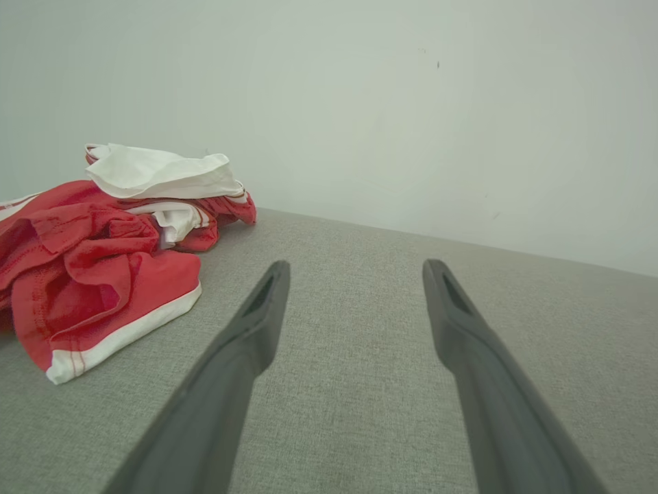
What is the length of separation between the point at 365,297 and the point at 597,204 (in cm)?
59.6

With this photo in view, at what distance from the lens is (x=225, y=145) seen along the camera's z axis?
666 mm

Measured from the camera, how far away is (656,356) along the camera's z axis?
11.51 inches

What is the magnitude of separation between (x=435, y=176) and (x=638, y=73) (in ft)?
1.262

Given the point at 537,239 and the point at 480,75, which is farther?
the point at 537,239

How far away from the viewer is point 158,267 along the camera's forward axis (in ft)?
0.936

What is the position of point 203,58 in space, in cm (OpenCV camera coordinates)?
(-22.4, -33.8, 60.1)

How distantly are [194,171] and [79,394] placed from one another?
19.6 cm

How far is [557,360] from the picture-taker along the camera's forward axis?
275mm

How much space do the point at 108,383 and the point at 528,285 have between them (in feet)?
1.358

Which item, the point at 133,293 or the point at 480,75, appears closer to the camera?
the point at 133,293

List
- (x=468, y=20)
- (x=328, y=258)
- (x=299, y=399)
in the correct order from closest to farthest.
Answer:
(x=299, y=399) → (x=328, y=258) → (x=468, y=20)

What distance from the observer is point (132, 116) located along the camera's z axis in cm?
66.6

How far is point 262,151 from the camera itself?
0.662 metres

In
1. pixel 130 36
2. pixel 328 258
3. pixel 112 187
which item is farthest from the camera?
pixel 130 36

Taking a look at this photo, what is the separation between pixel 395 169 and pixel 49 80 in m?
0.697

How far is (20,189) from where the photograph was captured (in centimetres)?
77.4

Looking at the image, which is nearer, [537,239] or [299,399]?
[299,399]

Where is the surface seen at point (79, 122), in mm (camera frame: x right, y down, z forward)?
(-501, -251, 685)

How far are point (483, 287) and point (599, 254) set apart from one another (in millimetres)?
503

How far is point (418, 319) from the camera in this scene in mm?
302

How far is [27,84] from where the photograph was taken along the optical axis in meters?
0.665

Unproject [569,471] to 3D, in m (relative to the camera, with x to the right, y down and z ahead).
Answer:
(0.037, 0.035, 0.049)
